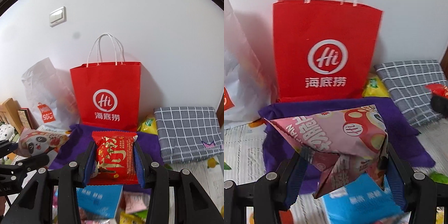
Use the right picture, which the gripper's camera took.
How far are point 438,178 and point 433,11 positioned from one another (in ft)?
1.754

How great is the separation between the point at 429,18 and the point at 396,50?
0.190 metres

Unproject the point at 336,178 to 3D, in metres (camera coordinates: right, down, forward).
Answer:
(0.000, 0.038, 0.085)

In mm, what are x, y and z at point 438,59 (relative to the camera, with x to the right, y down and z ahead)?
(468, -237, 570)

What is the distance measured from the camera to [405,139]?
0.349 metres

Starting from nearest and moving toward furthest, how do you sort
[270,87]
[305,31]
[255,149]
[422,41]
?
[305,31] < [255,149] < [270,87] < [422,41]

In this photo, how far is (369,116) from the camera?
0.102 meters

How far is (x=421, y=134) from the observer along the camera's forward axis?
39.6 cm

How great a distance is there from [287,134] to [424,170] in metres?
0.345

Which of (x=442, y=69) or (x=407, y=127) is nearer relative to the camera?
(x=407, y=127)

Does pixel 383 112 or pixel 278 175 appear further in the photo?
pixel 383 112

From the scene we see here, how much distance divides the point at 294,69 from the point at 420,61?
1.529 ft

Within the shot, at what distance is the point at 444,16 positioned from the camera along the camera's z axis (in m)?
0.408

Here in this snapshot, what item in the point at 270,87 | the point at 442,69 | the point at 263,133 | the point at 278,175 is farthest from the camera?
the point at 442,69

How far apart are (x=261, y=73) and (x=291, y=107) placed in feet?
0.363

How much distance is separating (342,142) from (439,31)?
0.646 metres

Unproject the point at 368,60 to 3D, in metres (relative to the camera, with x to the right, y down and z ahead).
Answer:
(0.077, -0.124, 0.352)

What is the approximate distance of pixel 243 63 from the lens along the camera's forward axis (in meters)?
0.253

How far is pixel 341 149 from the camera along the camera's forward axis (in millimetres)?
83

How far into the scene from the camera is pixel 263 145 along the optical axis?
0.266 m

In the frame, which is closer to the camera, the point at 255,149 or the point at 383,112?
the point at 255,149

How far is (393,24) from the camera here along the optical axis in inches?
16.01

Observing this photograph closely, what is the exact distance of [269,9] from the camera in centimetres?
28.6
